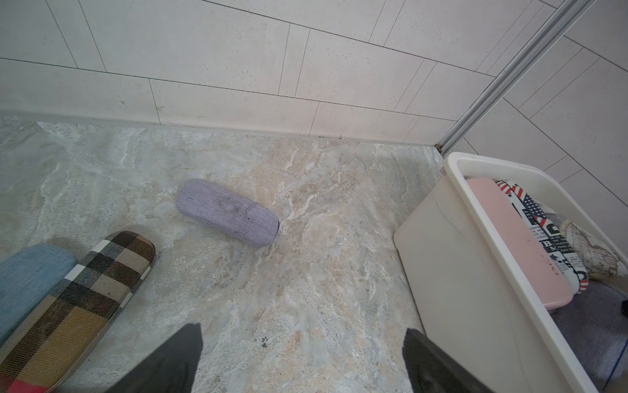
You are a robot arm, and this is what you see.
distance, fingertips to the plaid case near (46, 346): 27 centimeters
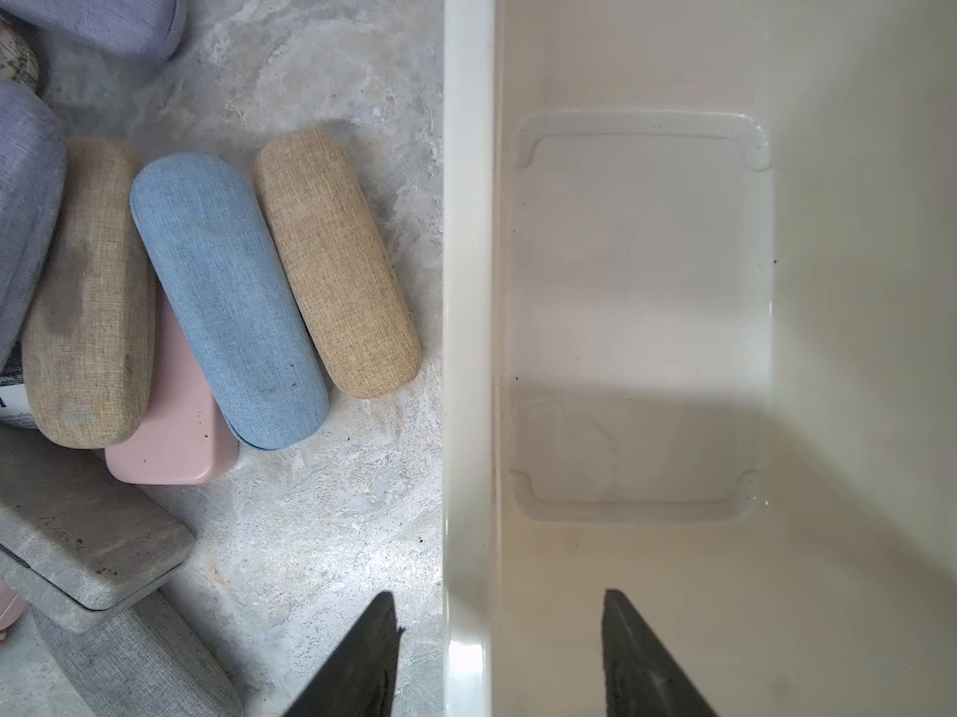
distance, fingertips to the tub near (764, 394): 27 centimeters
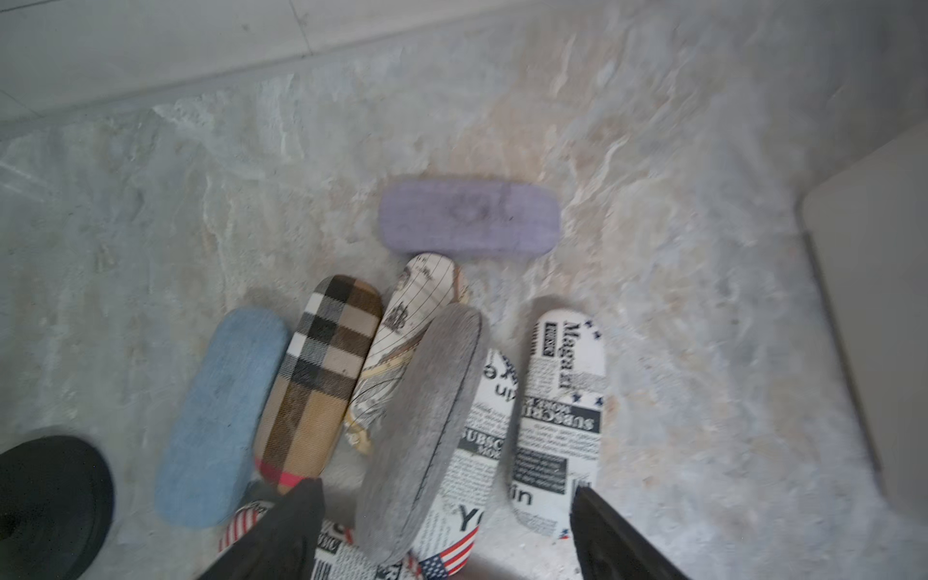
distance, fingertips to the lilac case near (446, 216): 22 centimeters
